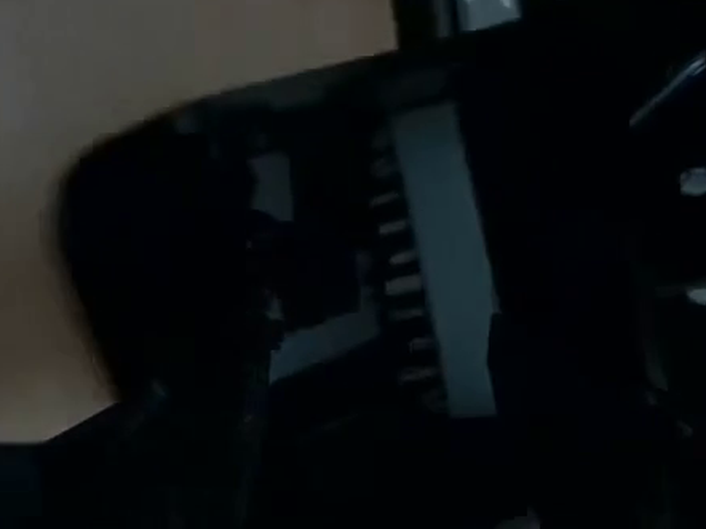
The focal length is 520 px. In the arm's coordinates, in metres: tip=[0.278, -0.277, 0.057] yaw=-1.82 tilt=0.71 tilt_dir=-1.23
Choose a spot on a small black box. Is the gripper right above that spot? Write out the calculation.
Small black box: pixel (293, 258)
Spot straight below the gripper: (305, 319)
Error right in the image ≈ -0.004 m
Error up in the image ≈ 0.016 m
Image right, in the arm's axes = (cos(yaw), sin(yaw)) = (cos(-1.82), sin(-1.82)) = (-0.247, -0.969)
Image up, in the arm's axes = (-sin(yaw), cos(yaw)) = (0.969, -0.247)
Move = error right * image right + error up * image up = -0.004 * (-0.247, -0.969) + 0.016 * (0.969, -0.247) = (0.016, 0.000) m
Target = tip + move = (0.278, -0.277) + (0.016, 0.000) = (0.294, -0.277) m
Length of the move = sqrt(0.016^2 + 0.000^2) = 0.016 m
Lined up (within 0.02 m)? 0.016 < 0.02, so yes
